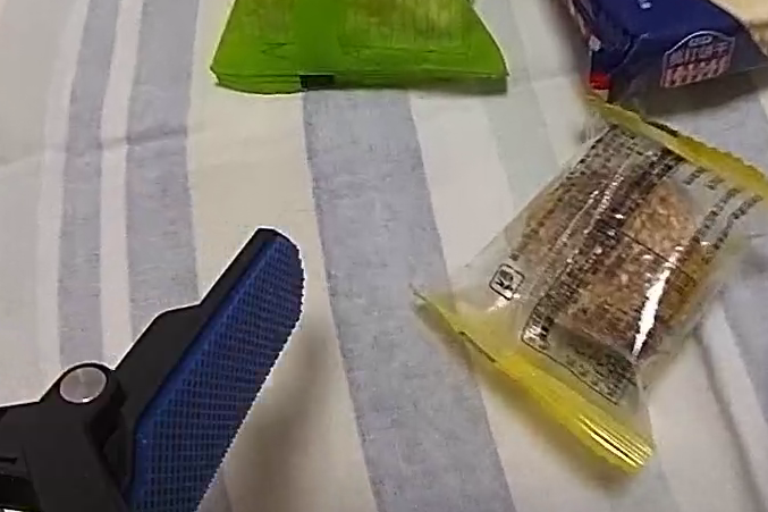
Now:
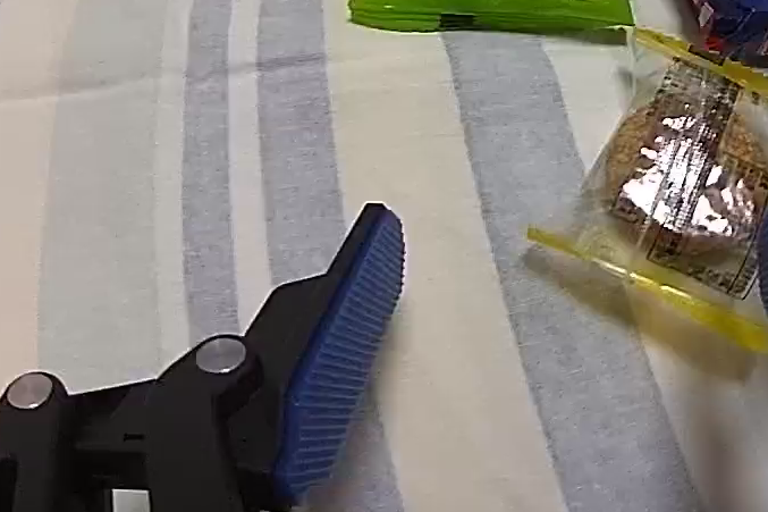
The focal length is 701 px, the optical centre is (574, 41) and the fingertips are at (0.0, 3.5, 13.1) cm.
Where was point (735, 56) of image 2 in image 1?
[628, 95]
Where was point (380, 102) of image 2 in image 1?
[237, 176]
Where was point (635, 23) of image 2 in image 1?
[510, 69]
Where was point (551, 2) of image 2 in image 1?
[410, 57]
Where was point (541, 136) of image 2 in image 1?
[396, 209]
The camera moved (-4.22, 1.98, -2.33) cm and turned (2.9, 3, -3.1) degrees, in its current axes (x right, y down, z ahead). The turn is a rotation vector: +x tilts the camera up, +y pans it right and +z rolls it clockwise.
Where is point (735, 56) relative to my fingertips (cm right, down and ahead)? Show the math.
Match in image 1: (628, 95)
Lens distortion: small
With the camera's turn undone = (628, 95) rotated by (-2.9, -3, 3.1) degrees = (587, 133)
Shift in x = 587 − 735 = -148 px
Pixels from centre = 587 − 574 = 13 px
Depth = (focal length × move right − pixels from centre × move ahead) / shift = (701 × (-4.22) − 13 × (-2.33)) / (-148) = (-2958.22 − (-30.29)) / (-148) = -2927.93 / (-148) = 19.8 cm
Right of the camera = (x − centre x) × depth / focal length = (735 − 574) × 19.8 / 701 = 4.5 cm
Down from the camera = (y − centre y) × depth / focal length = (56 − 41) × 19.8 / 701 = 0.4 cm
Offset = (right, down, depth) − fingertips = (4.5, 0.4, 19.8) − (0.0, 3.5, 13.1) = (4.5, -3.1, 6.7) cm
Between the fingers? no
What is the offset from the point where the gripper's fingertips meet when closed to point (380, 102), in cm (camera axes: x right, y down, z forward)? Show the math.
Match in image 1: (237, 176)
Lens distortion: too large to triangulate
Depth by eye ≈ 16.8 cm
Right of the camera ≈ -4.8 cm
Down from the camera ≈ 1.5 cm
Offset = (right, down, depth) − fingertips = (-4.8, 1.5, 16.8) − (0.0, 3.5, 13.1) = (-4.8, -2.0, 3.7) cm
Between the fingers? no
